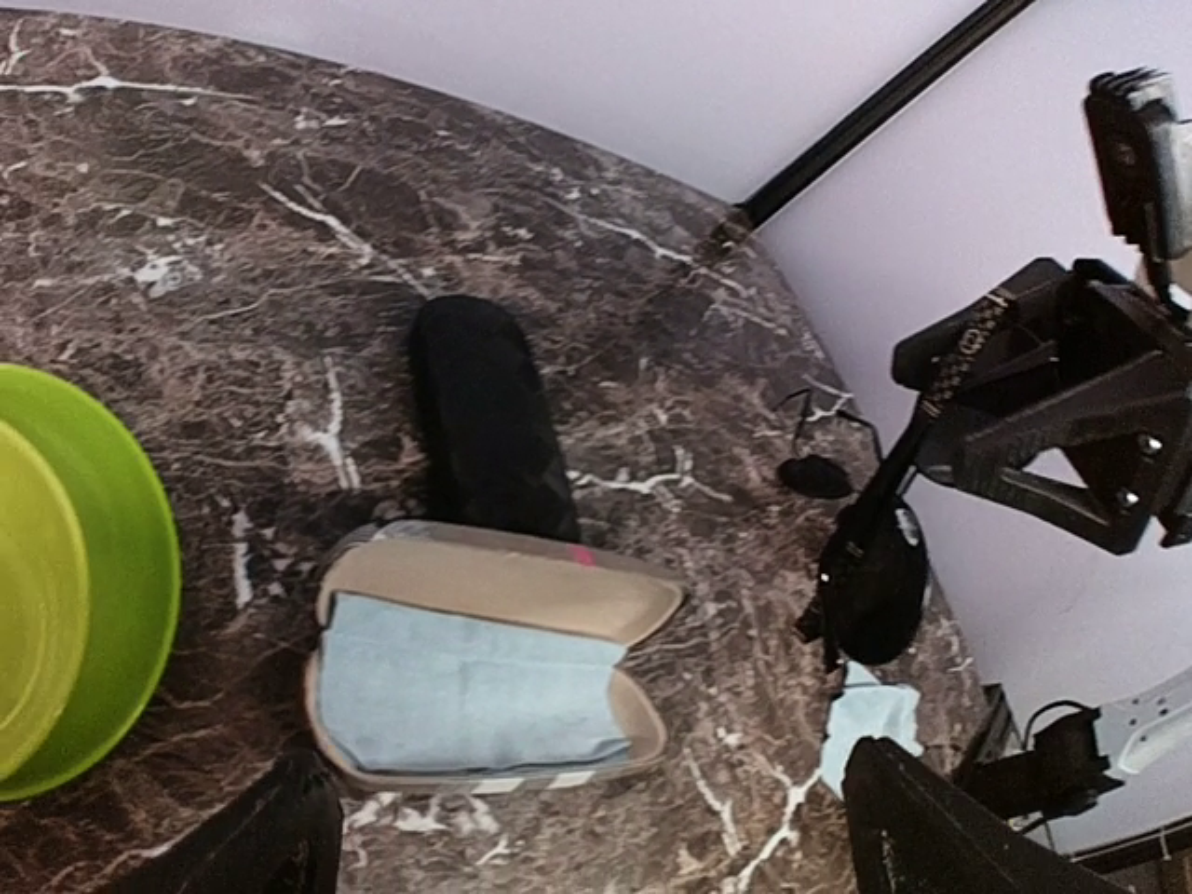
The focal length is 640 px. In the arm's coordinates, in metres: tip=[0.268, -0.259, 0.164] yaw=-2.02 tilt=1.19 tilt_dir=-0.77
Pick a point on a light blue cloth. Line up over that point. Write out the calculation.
Light blue cloth: at (423, 690)
Spot straight below the gripper: (323, 814)
Error right in the picture ~ 0.028 m
Error up in the picture ~ 0.052 m
Picture right, in the arm's axes = (cos(yaw), sin(yaw)) = (cos(-2.02), sin(-2.02)) = (-0.434, -0.901)
Picture up, in the arm's axes = (-sin(yaw), cos(yaw)) = (0.901, -0.434)
Move = error right * picture right + error up * picture up = 0.028 * (-0.434, -0.901) + 0.052 * (0.901, -0.434) = (0.035, -0.048) m
New position = tip + move = (0.268, -0.259) + (0.035, -0.048) = (0.303, -0.307) m
Length of the move = sqrt(0.035**2 + (-0.048)**2) = 0.059 m
Already lined up (within 0.02 m)? 0.059 >= 0.02, so no
